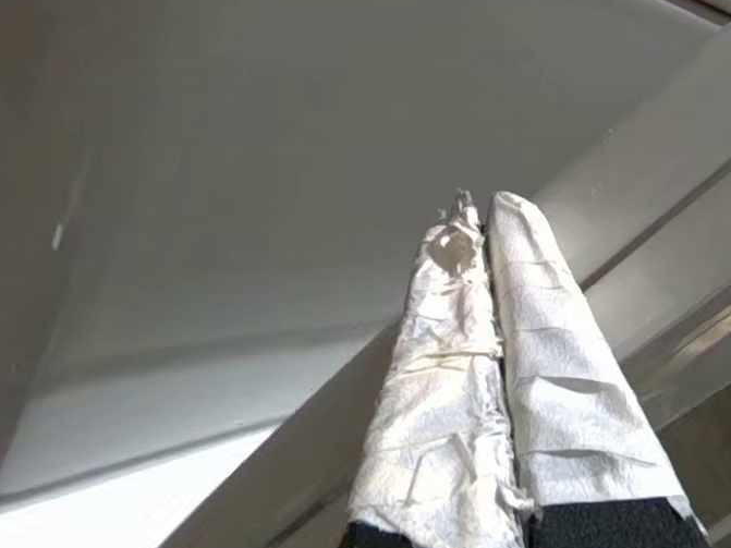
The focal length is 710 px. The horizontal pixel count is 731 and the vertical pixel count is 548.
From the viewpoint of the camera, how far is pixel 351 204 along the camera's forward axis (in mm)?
283

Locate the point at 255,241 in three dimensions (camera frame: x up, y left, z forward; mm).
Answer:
(12, 42, 278)

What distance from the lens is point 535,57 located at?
260 millimetres

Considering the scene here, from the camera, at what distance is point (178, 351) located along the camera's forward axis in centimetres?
32.2

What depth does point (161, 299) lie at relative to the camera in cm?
28.3

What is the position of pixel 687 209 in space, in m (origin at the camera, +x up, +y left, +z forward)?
(0.013, -0.066, 0.140)

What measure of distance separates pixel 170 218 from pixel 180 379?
0.119 m

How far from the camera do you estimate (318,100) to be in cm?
23.0

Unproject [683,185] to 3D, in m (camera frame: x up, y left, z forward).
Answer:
(0.018, -0.065, 0.139)

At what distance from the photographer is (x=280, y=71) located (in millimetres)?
213

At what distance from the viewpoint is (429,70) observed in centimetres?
24.1

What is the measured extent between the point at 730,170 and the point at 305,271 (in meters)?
0.200

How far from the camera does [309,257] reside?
0.303 metres

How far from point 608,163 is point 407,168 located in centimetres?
13.9

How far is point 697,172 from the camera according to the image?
138mm
